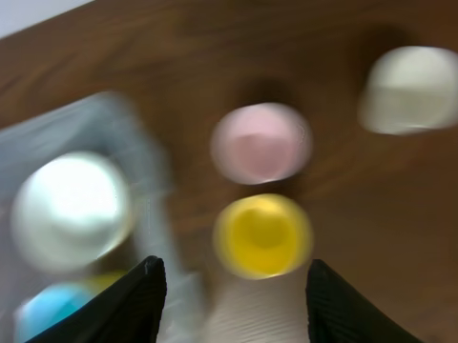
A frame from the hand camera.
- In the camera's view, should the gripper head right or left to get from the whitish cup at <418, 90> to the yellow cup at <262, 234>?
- Left
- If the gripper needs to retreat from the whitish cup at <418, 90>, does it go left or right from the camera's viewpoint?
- Left
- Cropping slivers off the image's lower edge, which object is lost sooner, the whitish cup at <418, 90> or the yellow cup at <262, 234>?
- The yellow cup
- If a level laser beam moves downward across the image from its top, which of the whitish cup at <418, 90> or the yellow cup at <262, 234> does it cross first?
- The whitish cup
